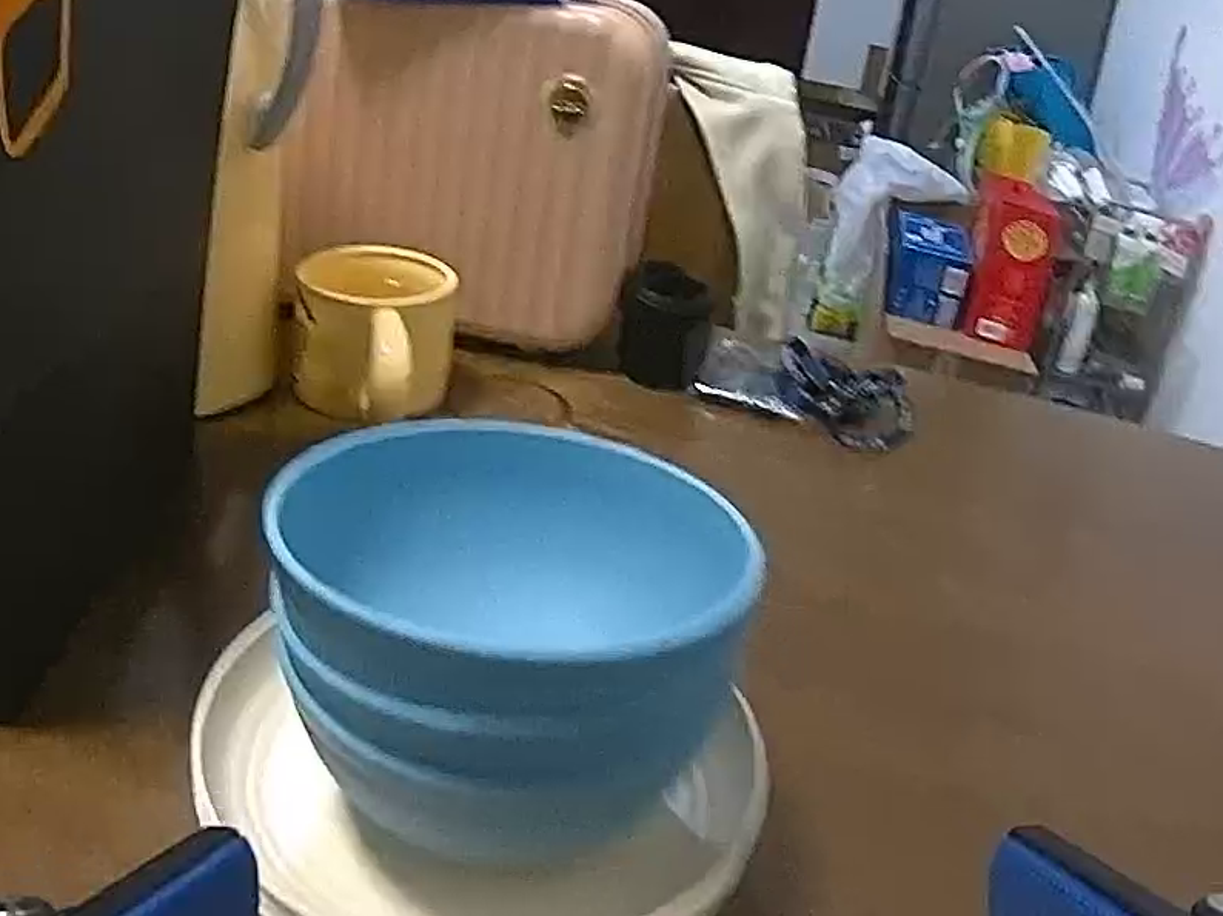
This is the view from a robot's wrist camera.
Does the blue bowl at 567,587 measure wider than 9 cm? Yes or no?
yes
Quick one: in the image, is the blue bowl at 567,587 down or up from the white plate at 387,913?
up
